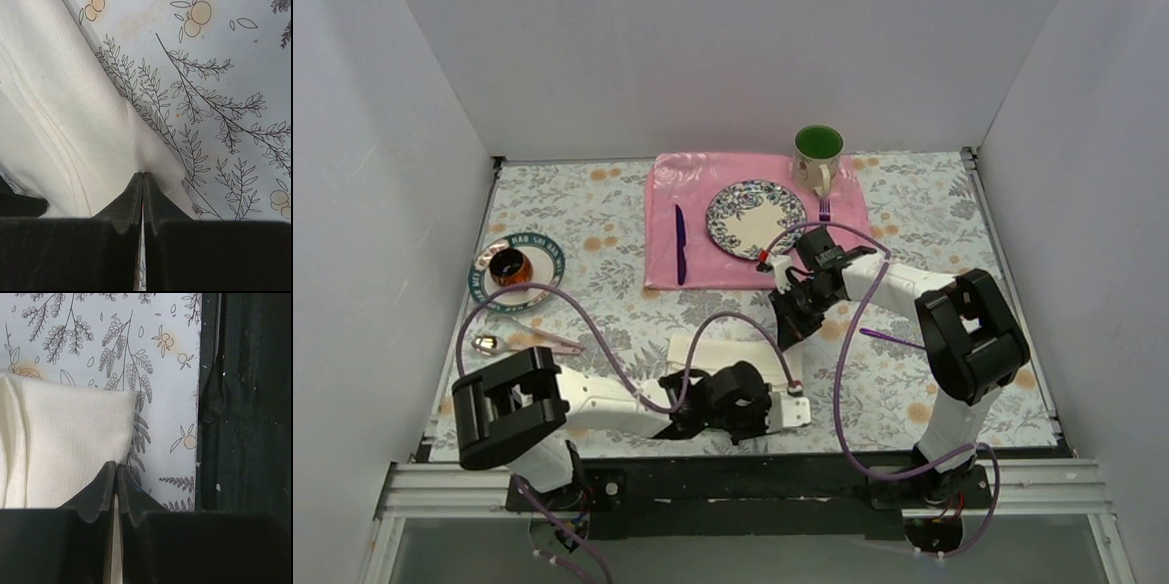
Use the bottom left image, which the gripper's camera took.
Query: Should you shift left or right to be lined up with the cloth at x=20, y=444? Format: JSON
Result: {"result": "left"}
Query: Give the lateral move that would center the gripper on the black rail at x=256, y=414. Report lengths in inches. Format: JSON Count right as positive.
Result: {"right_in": 3.4}
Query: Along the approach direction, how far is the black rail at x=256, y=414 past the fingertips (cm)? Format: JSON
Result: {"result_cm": 2.3}
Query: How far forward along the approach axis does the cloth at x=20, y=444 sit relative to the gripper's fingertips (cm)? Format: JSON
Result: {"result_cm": 1.7}
